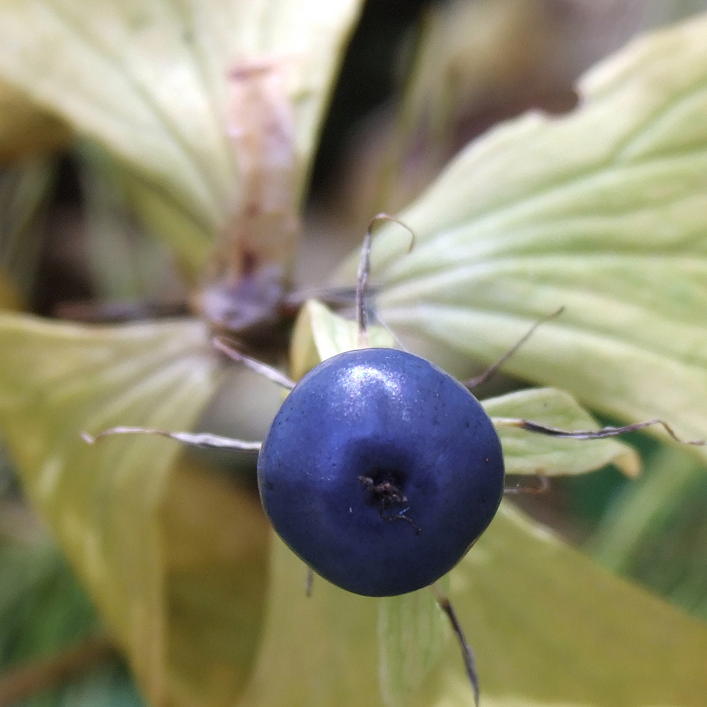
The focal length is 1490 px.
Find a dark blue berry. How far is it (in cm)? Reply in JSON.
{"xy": [380, 472], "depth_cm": 6.2}
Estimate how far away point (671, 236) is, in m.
0.088
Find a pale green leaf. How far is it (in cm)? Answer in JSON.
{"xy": [554, 447], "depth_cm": 7.1}
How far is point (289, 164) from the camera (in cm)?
9.2
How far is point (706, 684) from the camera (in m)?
0.093
